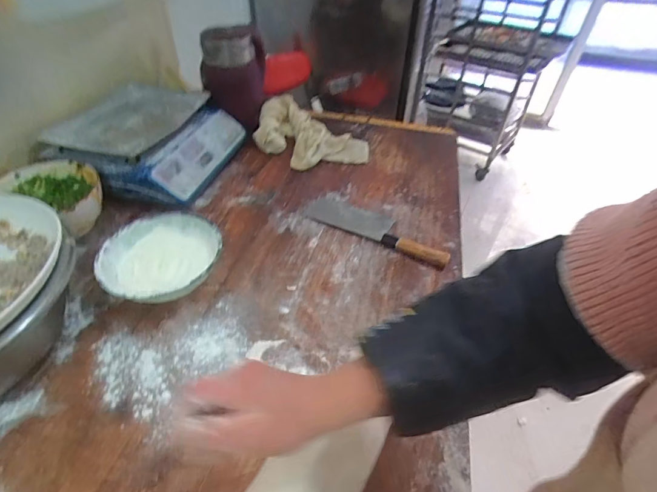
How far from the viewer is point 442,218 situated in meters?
0.692

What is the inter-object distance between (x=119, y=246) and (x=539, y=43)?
5.753ft

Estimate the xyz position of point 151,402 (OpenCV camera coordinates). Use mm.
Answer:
(-216, 191, 443)

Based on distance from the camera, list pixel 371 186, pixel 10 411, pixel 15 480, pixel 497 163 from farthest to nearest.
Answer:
1. pixel 497 163
2. pixel 371 186
3. pixel 10 411
4. pixel 15 480

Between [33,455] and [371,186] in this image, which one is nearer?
[33,455]

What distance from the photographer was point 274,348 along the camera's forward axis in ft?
1.651

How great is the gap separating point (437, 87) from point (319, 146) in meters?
1.607

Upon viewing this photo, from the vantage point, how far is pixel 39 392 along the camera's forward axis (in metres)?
0.440

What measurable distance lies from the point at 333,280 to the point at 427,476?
293 mm

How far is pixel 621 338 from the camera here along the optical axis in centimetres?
24.0

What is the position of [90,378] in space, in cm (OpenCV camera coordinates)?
(-30.0, 16.8, 45.7)

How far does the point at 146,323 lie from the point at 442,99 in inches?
81.99

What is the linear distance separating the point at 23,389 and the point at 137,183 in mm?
358

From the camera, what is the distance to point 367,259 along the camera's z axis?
63.4 centimetres

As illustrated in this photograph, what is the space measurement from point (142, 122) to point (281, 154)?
300mm

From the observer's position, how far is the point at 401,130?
984 mm

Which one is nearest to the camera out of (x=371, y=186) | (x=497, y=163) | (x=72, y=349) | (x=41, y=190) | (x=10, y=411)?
(x=10, y=411)

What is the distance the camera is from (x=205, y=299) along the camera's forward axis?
0.559 metres

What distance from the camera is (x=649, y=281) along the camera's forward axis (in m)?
0.233

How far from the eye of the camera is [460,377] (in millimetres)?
271

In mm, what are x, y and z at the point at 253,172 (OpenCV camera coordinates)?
(-167, -161, 799)

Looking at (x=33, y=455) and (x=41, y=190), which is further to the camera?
(x=41, y=190)

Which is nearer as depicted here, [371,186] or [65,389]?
[65,389]
